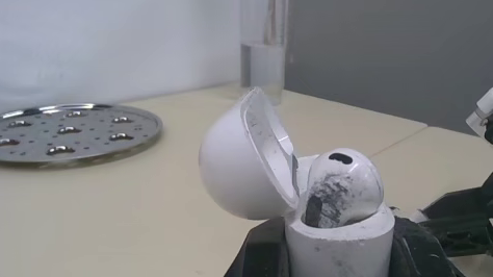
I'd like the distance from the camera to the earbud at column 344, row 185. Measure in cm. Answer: 7.4 centimetres
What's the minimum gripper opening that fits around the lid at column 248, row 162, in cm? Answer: 1.9 centimetres
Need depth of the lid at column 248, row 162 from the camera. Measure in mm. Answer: 73 millimetres
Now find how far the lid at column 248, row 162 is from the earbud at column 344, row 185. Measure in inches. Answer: 0.7 inches
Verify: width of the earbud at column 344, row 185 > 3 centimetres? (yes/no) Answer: no
